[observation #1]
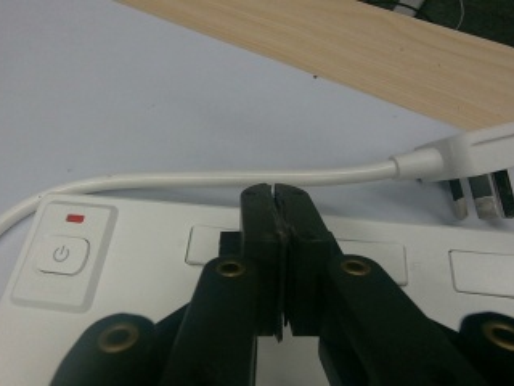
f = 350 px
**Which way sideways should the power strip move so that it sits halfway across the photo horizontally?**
right

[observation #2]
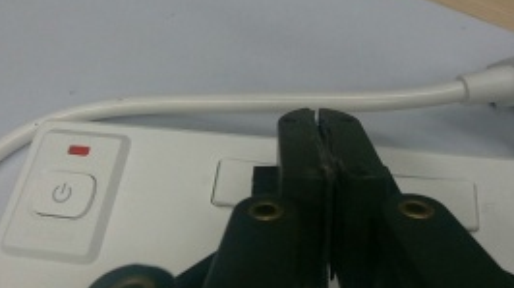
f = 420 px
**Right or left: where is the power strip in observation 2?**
left

